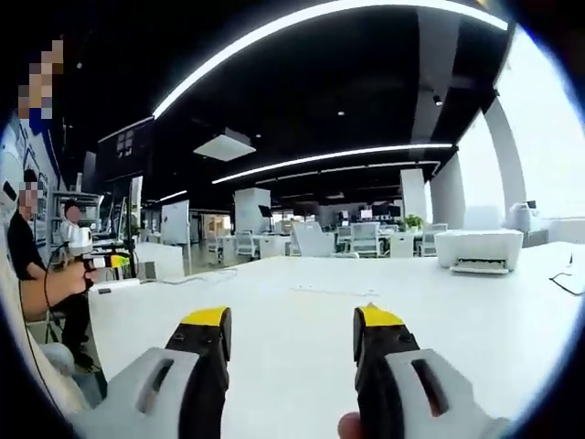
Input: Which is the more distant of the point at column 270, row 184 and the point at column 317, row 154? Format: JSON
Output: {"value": "point at column 270, row 184"}
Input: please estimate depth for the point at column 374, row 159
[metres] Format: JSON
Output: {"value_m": 4.68}
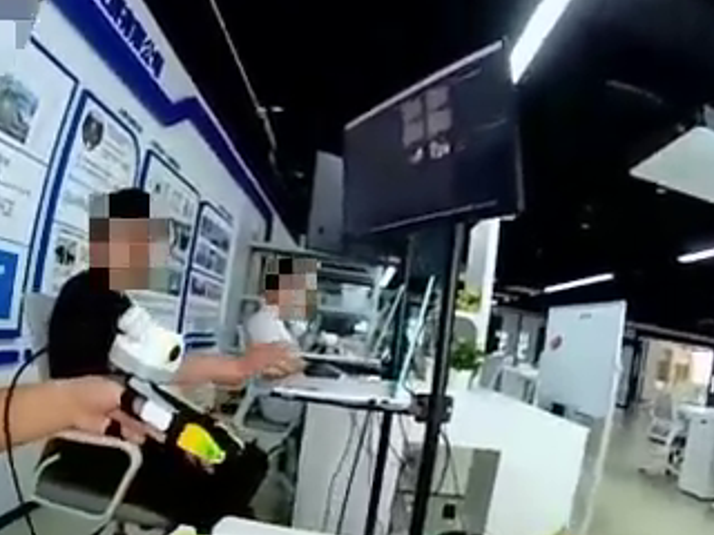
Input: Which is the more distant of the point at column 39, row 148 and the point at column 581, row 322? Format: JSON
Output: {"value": "point at column 581, row 322"}
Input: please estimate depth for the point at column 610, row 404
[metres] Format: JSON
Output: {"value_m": 1.94}
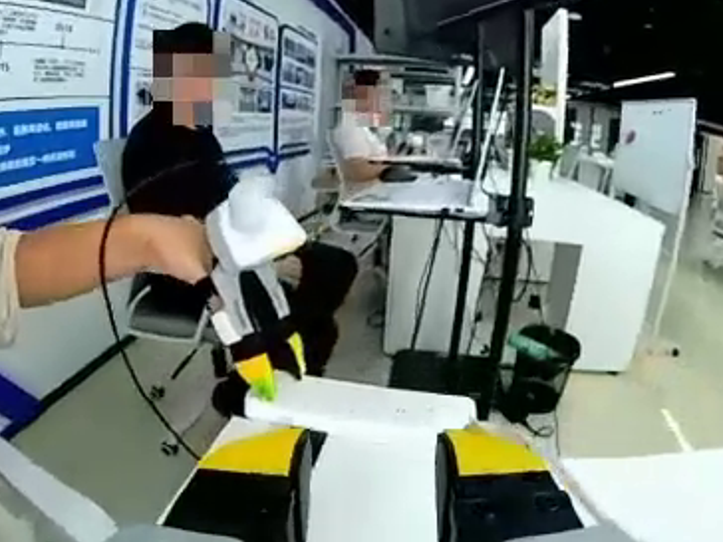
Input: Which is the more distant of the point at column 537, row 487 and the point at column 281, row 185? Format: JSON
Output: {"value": "point at column 281, row 185"}
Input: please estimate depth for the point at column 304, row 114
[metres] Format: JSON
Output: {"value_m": 3.88}
